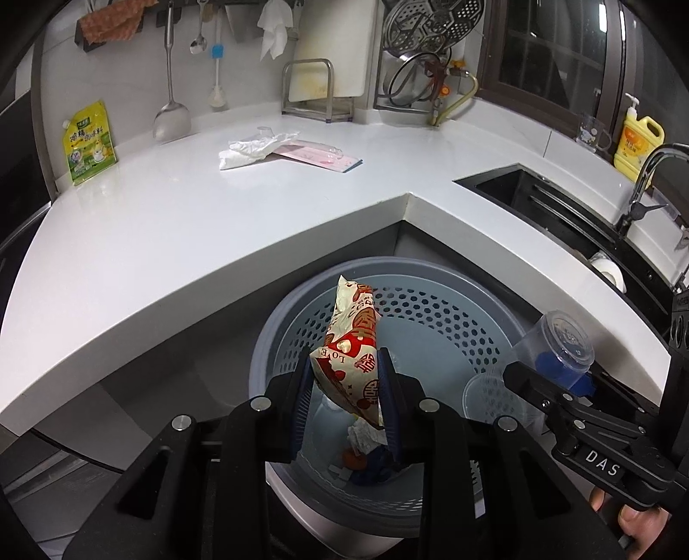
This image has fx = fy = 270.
Question: How far away does the counter located at (215, 224) sit from the point where this was shot?
Answer: 7.9 in

Question: Checking: how far is the bin located at (388, 328) from my camera right now?
Answer: 13.7 in

Question: Am I right that the tissue located at (254, 149) is closer to the camera than pixel (427, 98), or not? Reply YES or NO.
Answer: YES

Question: Of pixel (294, 481) and pixel (218, 284), which lies nearer to the camera?
Answer: pixel (294, 481)

